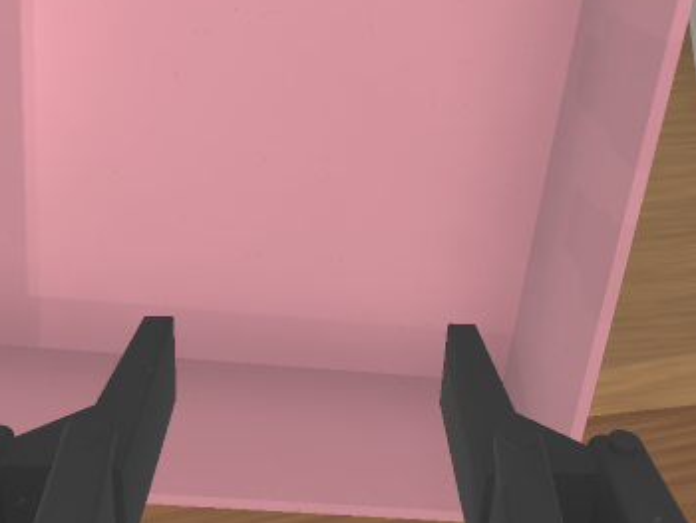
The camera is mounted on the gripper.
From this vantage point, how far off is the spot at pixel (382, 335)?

30.4 centimeters

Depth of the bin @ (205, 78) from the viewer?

26.2 centimeters

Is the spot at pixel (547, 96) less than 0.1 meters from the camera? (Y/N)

N

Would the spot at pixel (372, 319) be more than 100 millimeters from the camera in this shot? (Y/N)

Y

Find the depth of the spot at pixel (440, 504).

25.1 centimeters

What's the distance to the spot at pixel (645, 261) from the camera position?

29.7 centimeters

